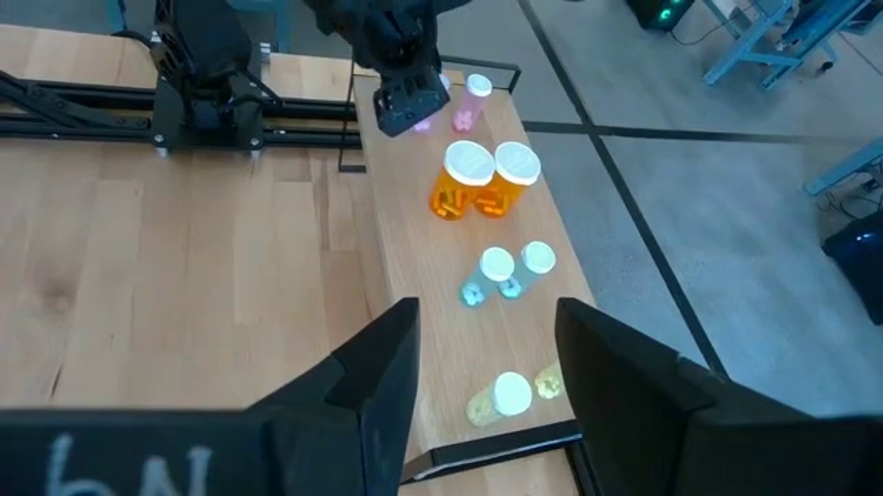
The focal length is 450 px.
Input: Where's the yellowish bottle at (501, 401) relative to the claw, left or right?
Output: Right
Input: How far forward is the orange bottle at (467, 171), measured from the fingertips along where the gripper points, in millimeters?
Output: 287 mm
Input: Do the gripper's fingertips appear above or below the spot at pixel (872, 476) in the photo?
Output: Above
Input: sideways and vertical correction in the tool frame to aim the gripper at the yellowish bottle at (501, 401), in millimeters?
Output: 28 mm right, 141 mm down
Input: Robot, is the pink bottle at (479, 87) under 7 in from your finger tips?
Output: Nope
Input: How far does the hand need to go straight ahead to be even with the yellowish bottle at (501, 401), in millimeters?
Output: 139 mm
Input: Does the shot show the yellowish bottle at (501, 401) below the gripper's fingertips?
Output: Yep
